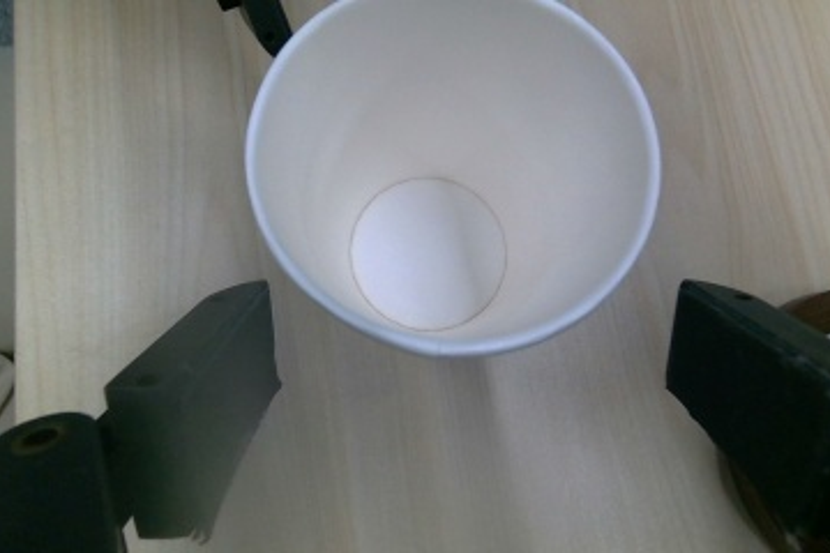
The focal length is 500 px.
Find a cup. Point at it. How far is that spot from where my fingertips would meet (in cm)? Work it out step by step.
Where the fingertips would meet: pixel (465, 305), depth: about 11.2 cm
Cup: pixel (446, 173), depth: about 18.0 cm
Ahead = object depth - fingertip depth = 18.0 - 11.2 = 6.8 cm
Right of the fingertips: about -0.2 cm
Down from the fingertips: about -4.3 cm
Straight-line distance = sqrt(ahead^2 + right^2 + down^2) = sqrt(6.8^2 + (-0.2)^2 + (-4.3)^2) = 8.0 cm
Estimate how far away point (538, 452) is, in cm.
17.4
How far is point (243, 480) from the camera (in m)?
0.167
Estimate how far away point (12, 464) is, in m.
0.057
